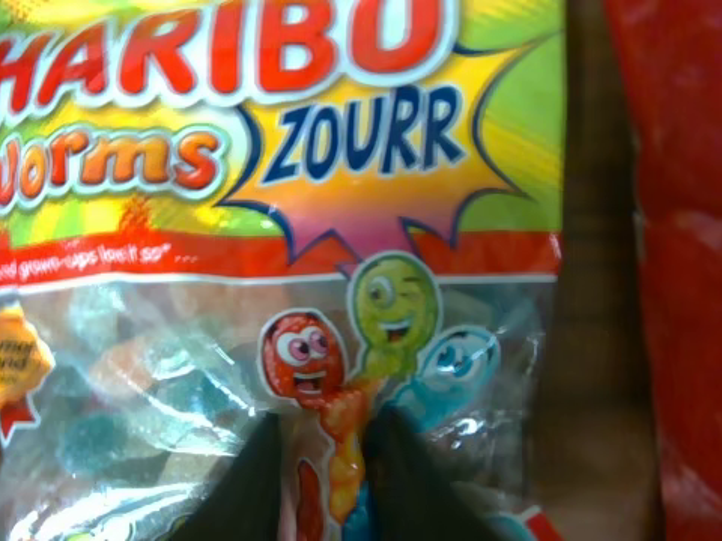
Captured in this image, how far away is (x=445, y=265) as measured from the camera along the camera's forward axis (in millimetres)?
88

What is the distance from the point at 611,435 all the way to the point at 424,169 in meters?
0.068

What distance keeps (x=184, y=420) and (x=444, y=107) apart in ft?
0.247

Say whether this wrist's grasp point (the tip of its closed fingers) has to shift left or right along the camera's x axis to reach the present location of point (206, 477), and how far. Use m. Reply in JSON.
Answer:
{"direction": "left", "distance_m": 0.021}

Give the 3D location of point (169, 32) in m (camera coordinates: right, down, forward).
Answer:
(-0.039, -0.049, 0.097)

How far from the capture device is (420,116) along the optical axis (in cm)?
8.9

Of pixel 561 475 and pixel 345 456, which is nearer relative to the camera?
pixel 345 456

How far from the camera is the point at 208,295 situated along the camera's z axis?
0.299 ft

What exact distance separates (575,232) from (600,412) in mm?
38

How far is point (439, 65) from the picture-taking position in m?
0.089

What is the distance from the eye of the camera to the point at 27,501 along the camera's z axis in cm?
9.6

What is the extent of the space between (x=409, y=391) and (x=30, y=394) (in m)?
0.079

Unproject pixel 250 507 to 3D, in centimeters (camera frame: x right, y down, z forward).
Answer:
(-1.6, 3.4, 6.8)

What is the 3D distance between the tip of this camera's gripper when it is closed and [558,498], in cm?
5.2

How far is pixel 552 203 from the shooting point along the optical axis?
91 mm

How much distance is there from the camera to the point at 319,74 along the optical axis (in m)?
0.092

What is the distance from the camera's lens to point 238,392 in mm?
89

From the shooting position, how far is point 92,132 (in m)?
0.096

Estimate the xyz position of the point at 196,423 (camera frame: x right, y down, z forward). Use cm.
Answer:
(-3.1, 2.9, 9.0)

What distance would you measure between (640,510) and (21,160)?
0.491ft

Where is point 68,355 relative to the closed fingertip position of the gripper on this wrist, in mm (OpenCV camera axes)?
(-53, -17, 1)

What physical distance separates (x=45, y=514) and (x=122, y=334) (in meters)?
0.041
